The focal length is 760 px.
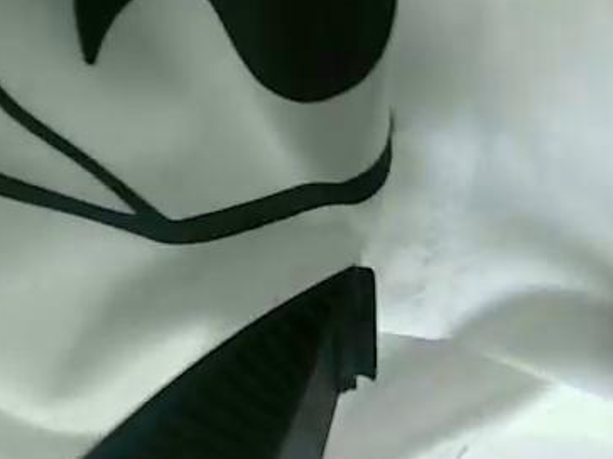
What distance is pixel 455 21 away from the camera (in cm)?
11.3

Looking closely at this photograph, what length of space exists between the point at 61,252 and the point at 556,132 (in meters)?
0.087

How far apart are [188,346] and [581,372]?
2.87 inches

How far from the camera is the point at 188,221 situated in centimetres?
13.5

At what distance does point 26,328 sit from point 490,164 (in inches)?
3.46

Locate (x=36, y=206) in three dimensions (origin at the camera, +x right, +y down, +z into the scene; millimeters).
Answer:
(-45, -4, 135)

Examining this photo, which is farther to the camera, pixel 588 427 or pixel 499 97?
pixel 588 427

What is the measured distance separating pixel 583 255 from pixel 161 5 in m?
0.082

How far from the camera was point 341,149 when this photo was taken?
0.414ft

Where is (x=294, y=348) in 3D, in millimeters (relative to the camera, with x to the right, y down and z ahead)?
(-2, 17, 114)

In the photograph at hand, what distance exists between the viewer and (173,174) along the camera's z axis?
0.429ft

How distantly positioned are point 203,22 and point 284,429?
6.1cm

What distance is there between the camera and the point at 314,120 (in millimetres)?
124

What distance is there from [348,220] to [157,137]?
0.035 m

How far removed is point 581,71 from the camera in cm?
11.6

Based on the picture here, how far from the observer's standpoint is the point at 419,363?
0.483 ft

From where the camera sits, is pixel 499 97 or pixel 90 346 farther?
pixel 90 346

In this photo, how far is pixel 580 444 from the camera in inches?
6.03

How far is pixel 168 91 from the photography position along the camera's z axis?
4.88 inches

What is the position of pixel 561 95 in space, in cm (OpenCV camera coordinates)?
(4.1, -2.1, 11.8)
